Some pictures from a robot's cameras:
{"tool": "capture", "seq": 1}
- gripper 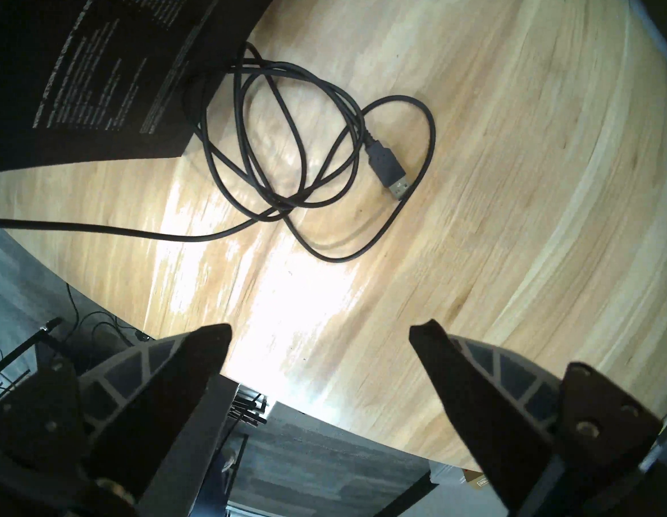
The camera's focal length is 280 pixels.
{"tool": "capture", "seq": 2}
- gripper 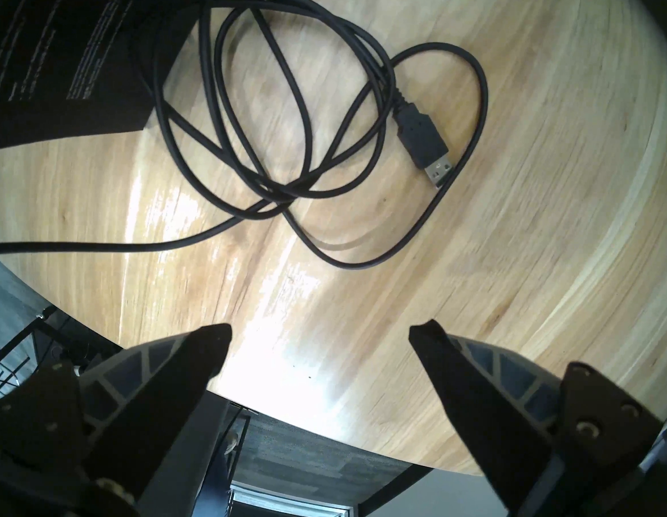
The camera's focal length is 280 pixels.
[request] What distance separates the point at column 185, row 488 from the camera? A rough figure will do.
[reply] 29 cm
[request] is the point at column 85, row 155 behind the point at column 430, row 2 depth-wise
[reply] yep
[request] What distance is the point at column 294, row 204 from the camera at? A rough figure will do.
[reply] 14 cm
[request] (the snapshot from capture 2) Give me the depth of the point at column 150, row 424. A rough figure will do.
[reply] 6 cm
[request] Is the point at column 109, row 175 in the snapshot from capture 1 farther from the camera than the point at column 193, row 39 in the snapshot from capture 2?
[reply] yep
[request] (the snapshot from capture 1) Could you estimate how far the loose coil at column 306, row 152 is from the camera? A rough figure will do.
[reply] 17 cm
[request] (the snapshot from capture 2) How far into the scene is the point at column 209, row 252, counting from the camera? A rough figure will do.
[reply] 15 cm
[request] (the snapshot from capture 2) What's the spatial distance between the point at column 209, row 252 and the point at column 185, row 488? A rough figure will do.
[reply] 35 cm
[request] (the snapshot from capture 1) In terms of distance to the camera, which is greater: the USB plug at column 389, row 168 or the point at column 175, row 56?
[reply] the USB plug at column 389, row 168
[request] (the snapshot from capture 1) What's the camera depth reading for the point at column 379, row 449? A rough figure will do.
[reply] 132 cm
